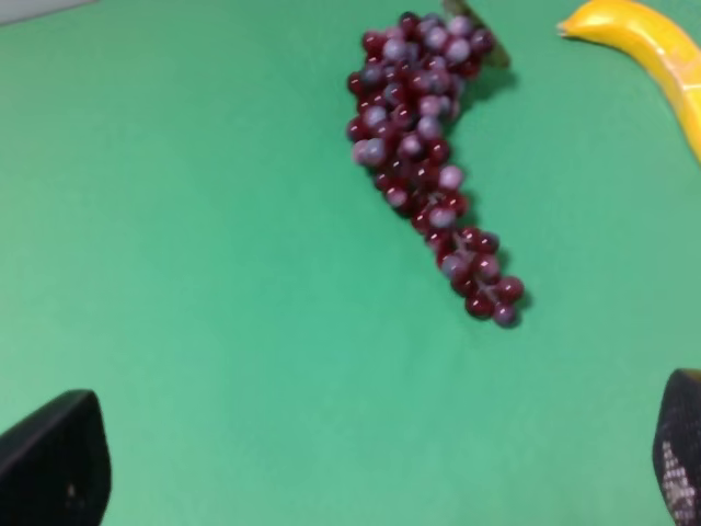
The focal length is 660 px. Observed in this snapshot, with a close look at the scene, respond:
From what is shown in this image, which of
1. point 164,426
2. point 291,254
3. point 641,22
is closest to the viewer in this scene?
point 164,426

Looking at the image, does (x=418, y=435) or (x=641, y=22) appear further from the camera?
(x=641, y=22)

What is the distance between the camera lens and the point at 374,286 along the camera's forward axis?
0.476 meters

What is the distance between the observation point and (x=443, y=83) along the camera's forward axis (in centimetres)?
49.6

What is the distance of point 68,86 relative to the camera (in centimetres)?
53.0

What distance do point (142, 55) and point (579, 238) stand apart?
0.371 m

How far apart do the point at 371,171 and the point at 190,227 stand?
14.1 cm

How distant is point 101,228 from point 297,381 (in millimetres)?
183

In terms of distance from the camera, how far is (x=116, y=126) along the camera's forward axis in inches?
20.41

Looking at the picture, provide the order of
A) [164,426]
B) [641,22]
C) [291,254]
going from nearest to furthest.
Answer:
[164,426]
[291,254]
[641,22]

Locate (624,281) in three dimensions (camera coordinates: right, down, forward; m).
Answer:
(0.197, 0.015, 0.481)

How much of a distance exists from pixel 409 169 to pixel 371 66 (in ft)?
0.317

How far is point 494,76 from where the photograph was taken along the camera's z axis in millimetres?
543

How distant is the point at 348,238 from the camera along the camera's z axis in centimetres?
48.9

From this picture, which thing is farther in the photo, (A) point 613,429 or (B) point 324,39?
(B) point 324,39

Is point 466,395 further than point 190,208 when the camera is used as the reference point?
No

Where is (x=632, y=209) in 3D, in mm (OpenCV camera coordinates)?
(211, -37, 502)

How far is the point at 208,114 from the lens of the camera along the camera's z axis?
0.524 metres

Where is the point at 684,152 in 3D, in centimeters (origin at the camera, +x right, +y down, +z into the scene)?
(25.9, -8.3, 52.1)

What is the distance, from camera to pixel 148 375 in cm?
45.0

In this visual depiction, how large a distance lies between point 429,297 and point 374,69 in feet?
0.582

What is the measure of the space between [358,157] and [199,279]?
0.144m

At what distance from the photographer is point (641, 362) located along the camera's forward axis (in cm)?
46.0
